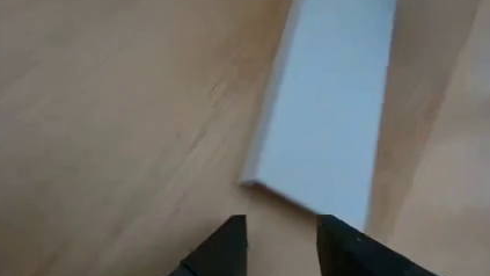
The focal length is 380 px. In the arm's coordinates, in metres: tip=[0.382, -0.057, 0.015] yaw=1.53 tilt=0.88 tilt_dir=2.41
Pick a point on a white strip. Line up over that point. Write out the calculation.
White strip: pixel (311, 161)
Where the gripper would land: (262, 235)
Gap right in the image ≈ 0.019 m
Gap up in the image ≈ 0.027 m
Image right, in the arm's axes = (cos(yaw), sin(yaw)) = (cos(1.53), sin(1.53)) = (0.041, 0.999)
Image up, in the arm's axes = (-sin(yaw), cos(yaw)) = (-0.999, 0.041)
Move = gap right × image right + gap up × image up = 0.019 × (0.041, 0.999) + 0.027 × (-0.999, 0.041) = (-0.026, 0.020) m
New position = tip + move = (0.382, -0.057) + (-0.026, 0.020) = (0.356, -0.037) m
Length of the move = √((-0.026)² + 0.020²) = 0.033 m
Lined up before moving (within 0.02 m)? 0.033 ≥ 0.02, so no
